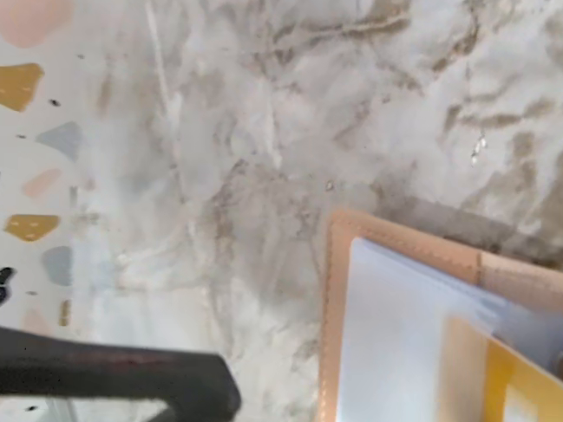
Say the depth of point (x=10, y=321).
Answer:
Approx. 0.656 m
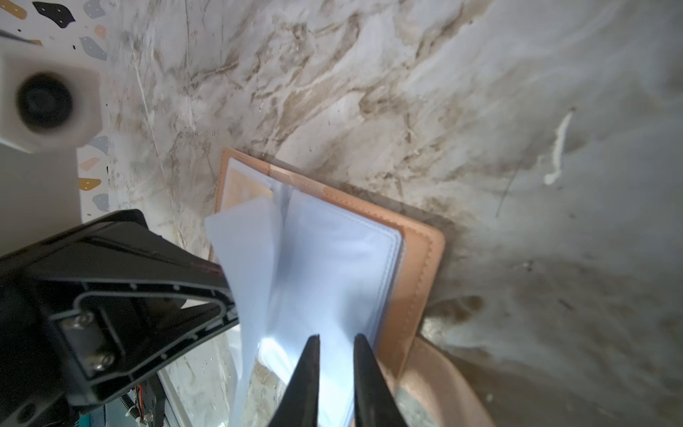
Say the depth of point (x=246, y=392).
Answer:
Approx. 0.173 m
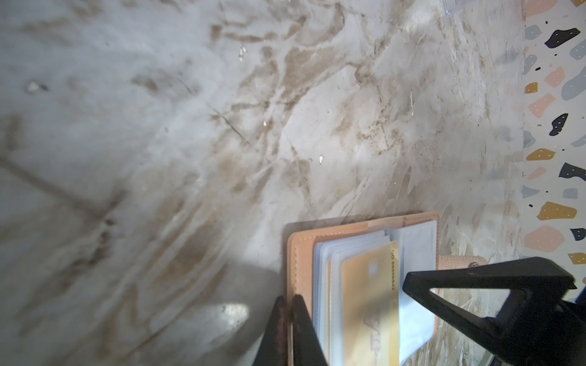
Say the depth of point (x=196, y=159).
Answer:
Approx. 0.078 m
